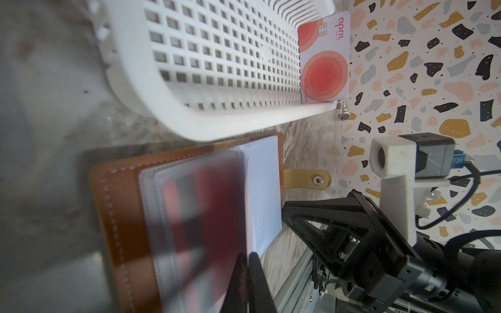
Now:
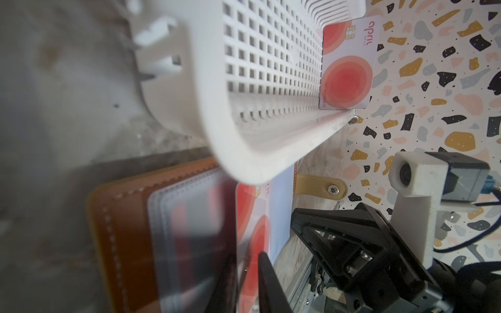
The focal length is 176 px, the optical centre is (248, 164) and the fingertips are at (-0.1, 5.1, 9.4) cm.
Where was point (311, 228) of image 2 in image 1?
[302, 219]
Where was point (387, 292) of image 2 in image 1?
[375, 271]
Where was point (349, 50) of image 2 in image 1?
[323, 46]
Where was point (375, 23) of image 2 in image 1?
[344, 18]
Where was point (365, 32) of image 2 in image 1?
[336, 28]
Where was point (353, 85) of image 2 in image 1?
[331, 78]
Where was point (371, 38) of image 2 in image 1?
[343, 32]
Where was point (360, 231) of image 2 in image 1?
[347, 217]
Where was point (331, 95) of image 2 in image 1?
[311, 89]
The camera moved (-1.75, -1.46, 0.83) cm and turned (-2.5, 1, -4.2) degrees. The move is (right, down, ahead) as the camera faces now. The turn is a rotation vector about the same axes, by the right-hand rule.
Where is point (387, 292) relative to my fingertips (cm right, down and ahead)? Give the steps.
Same point in image 1: (375, 271)
Lens distortion: small
Corrected for the turn = (375, 271) rotated by (2.5, -1, 4.2) degrees = (360, 268)
Parallax in x = 360 - 387 = -27 px
Pixels from centre = 360 - 248 = 112 px
Depth = (focal length × move right - pixels from centre × move ahead) / parallax = (176 × (-1.75) - 112 × 0.83) / (-27) = (-308 - 92.96) / (-27) = -400.96 / (-27) = 14.9 cm
Right of the camera ≈ 11.8 cm
Down from the camera ≈ 10.1 cm
Offset = (right, down, depth) - fingertips = (11.8, 10.1, 14.9) - (-0.1, 5.1, 9.4) = (11.9, 5.0, 5.5) cm
Between the fingers? no
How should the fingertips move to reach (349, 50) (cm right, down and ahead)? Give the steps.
Same point in image 1: (323, 46)
Lens distortion: small
Corrected for the turn = (323, 46) rotated by (2.5, -1, 4.2) degrees = (330, 41)
Parallax in x = 330 - 349 = -19 px
Pixels from centre = 330 - 248 = 82 px
Depth = (focal length × move right - pixels from centre × move ahead) / parallax = (176 × (-1.75) - 82 × 0.83) / (-19) = (-308 - 68.06) / (-19) = -376.06 / (-19) = 19.8 cm
Right of the camera ≈ 11.4 cm
Down from the camera ≈ -12.0 cm
Offset = (right, down, depth) - fingertips = (11.4, -12.0, 19.8) - (-0.1, 5.1, 9.4) = (11.5, -17.1, 10.4) cm
Between the fingers? no
